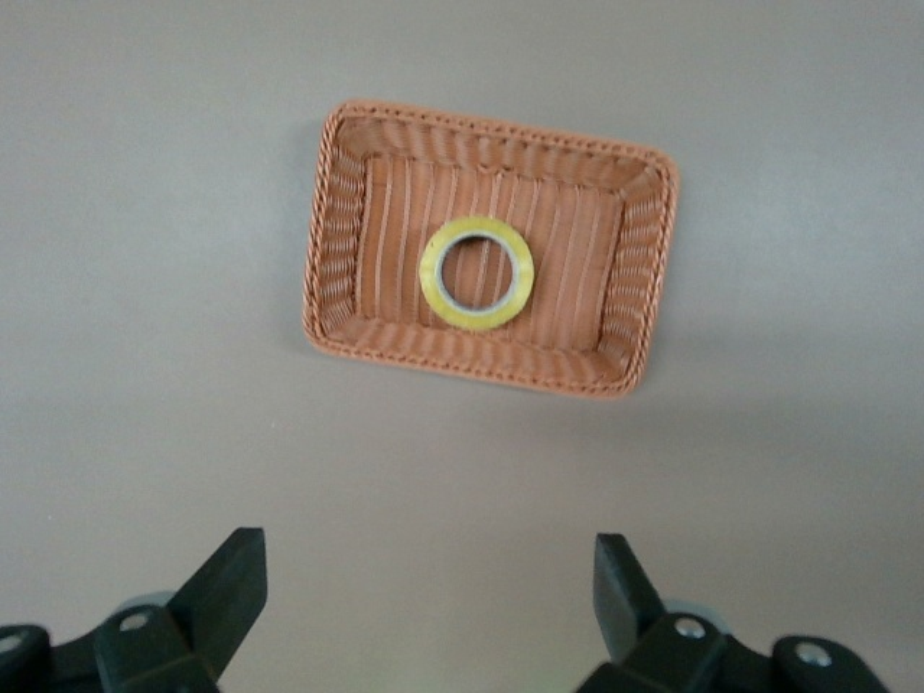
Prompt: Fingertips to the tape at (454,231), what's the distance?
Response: 434 mm

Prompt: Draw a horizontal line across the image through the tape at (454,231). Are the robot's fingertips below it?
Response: yes

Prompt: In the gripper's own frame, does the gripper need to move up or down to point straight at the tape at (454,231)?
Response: up

